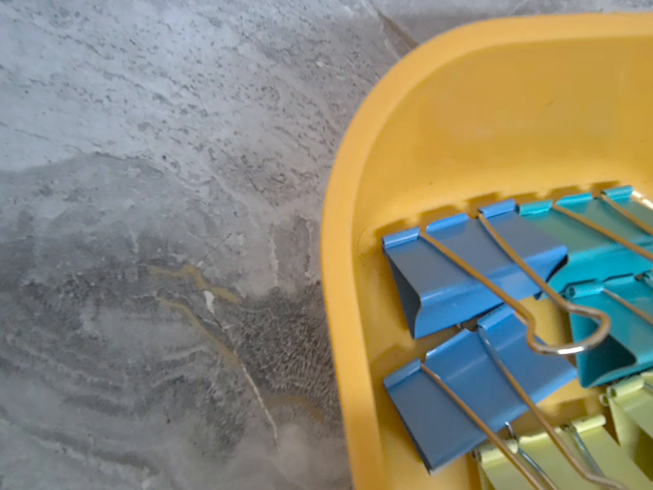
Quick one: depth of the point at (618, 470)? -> about 111 mm
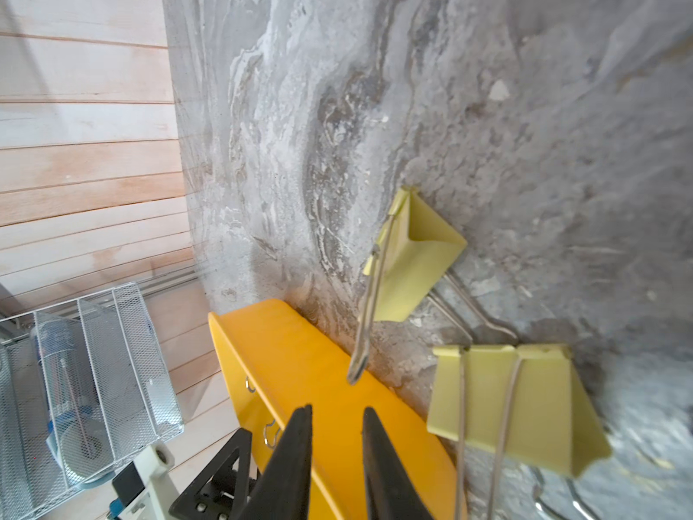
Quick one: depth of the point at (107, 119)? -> about 416 mm
